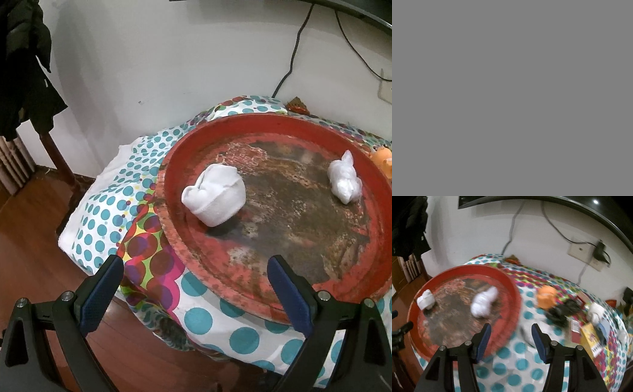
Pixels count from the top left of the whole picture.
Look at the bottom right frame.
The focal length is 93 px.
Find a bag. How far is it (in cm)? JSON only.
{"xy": [484, 304], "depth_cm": 19.0}
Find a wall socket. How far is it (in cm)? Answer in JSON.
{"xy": [583, 251], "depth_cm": 23.2}
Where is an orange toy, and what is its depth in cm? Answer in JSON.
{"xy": [547, 299], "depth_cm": 20.2}
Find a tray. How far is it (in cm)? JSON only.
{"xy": [511, 283], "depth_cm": 24.5}
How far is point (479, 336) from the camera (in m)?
0.085
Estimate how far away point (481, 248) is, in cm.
44.5
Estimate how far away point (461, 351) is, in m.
0.061
